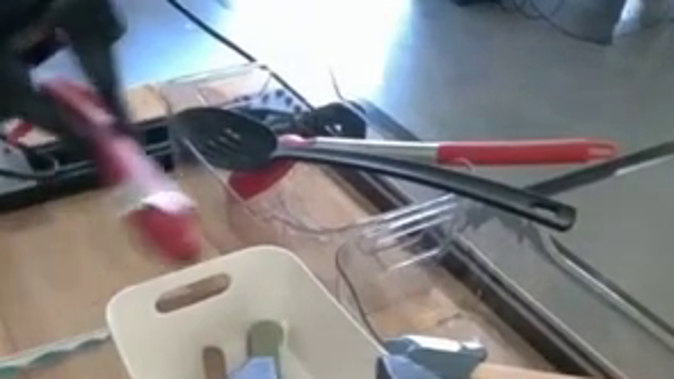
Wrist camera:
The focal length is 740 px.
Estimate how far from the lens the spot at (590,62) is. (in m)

Approx. 3.132 meters.

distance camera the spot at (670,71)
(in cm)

Approx. 311.8 centimeters.

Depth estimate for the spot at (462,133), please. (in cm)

Approx. 256.1 centimeters.

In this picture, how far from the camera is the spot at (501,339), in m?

Approx. 0.580 meters.

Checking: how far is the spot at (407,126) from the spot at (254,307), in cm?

Approx. 209.2 centimeters.

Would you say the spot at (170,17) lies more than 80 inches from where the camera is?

Yes.

